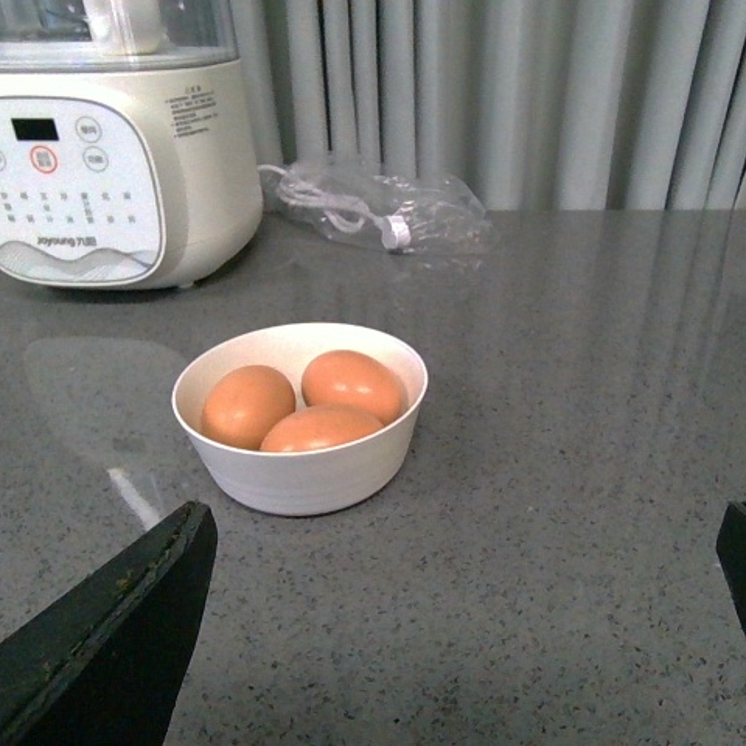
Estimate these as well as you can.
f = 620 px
jaws-to-white kitchen appliance translation	213 millimeters left / 6 millimeters up / 358 millimeters forward
the white bowl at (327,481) horizontal offset from tool tip	41 millimeters left
tool tip to the egg at (339,376) along axis	191 millimeters
fingertips to the white bowl along approach axis	125 millimeters
the egg at (339,376) side relative to gripper (left/right)	left
